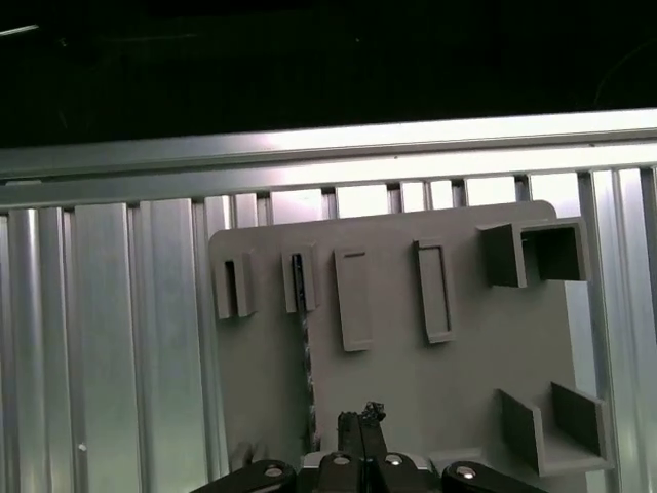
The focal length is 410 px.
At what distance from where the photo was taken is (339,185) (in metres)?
0.246

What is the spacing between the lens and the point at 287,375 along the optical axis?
23.6 centimetres

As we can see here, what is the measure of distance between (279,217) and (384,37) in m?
0.949

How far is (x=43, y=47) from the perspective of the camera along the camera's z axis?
986 millimetres

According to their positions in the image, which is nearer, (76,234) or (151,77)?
(76,234)

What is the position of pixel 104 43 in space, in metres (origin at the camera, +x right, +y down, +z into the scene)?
(-0.549, -0.514, 0.991)

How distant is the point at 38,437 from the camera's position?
23.9 centimetres

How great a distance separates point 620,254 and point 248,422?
24.7 cm

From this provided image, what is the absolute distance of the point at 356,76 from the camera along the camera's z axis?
1.005 meters

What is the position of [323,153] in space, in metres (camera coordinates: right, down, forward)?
(-0.002, -0.060, 0.247)

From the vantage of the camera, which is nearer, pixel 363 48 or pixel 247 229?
pixel 247 229

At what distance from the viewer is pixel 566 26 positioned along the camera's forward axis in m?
1.033

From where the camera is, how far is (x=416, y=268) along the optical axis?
0.781 ft

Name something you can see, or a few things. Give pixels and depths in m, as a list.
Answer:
- grey holder tray [463, 338]: 0.238 m

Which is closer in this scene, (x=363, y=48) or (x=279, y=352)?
(x=279, y=352)

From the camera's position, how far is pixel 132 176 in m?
0.243

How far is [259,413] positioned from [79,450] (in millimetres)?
111

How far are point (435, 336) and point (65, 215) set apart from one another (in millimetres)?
230
